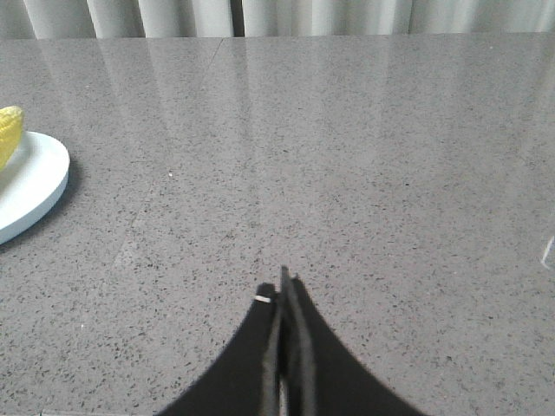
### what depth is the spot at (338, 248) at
33 cm

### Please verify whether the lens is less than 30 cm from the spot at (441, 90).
no

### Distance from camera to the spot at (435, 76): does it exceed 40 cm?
yes

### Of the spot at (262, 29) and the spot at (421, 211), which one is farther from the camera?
the spot at (262, 29)

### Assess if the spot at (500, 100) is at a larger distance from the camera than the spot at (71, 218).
yes

